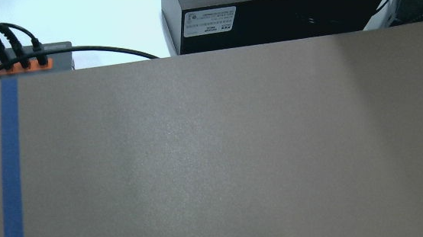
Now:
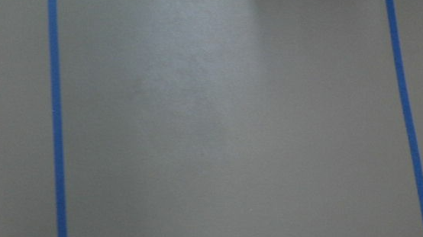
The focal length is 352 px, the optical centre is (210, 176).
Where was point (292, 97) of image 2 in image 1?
out of view
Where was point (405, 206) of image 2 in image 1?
out of view
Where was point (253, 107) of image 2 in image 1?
out of view
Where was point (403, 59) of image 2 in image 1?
out of view
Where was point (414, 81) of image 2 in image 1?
out of view
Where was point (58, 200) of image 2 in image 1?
out of view
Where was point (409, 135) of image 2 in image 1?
out of view
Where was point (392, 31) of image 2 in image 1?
out of view
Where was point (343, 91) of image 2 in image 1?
out of view
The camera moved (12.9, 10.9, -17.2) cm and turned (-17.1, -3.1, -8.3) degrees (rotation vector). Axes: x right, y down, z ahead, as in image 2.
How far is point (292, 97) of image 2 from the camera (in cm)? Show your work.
Same point in image 1: out of view, so can't triangulate
Depth ~ 39.3 cm
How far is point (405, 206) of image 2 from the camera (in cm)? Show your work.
Same point in image 1: out of view, so can't triangulate
Depth ~ 39.4 cm
